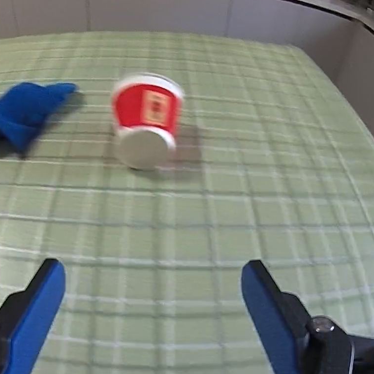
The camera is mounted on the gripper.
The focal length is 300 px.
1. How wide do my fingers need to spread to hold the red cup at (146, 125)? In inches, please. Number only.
2.4
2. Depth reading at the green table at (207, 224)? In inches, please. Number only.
9.9
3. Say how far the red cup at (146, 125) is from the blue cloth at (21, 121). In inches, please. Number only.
6.0
